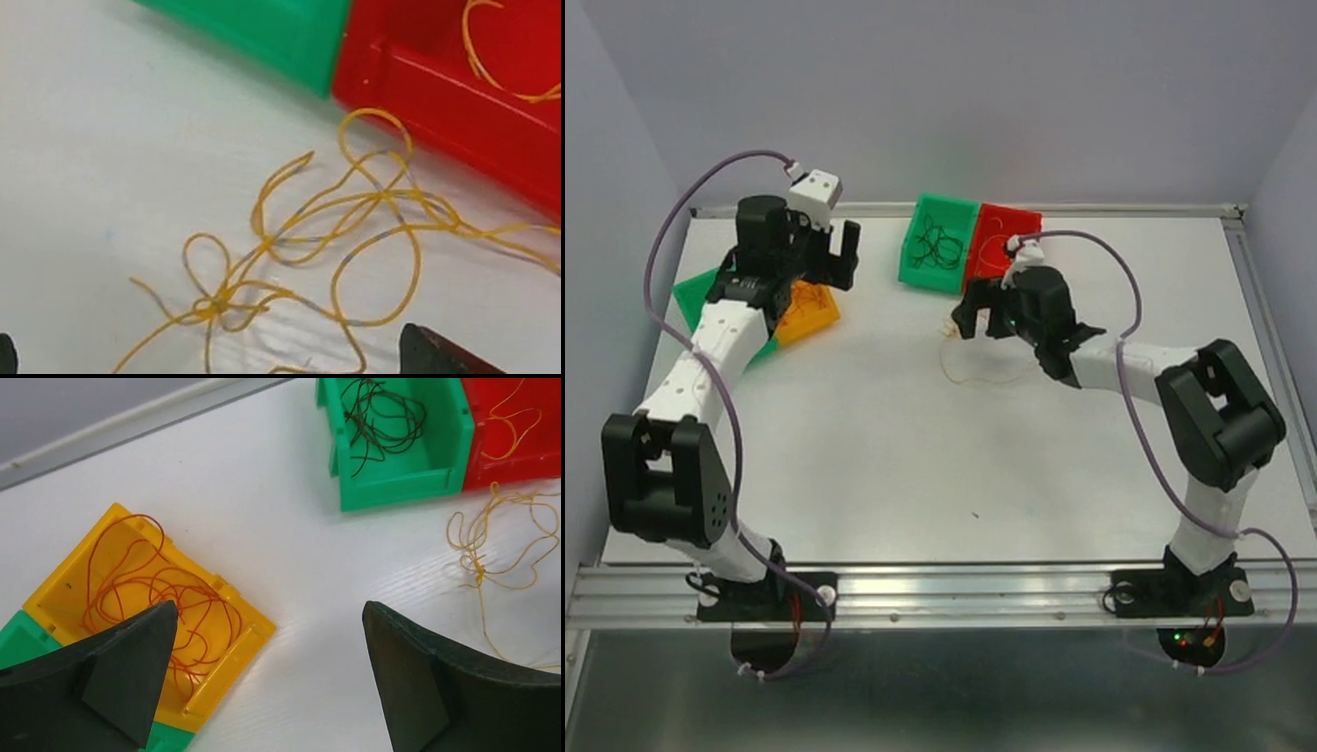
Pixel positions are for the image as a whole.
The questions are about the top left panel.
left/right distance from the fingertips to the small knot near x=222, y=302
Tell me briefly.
About 0.3cm right, I think.
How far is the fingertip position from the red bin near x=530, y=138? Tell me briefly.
Roughly 11.5cm.
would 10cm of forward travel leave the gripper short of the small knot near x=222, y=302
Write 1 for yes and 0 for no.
0
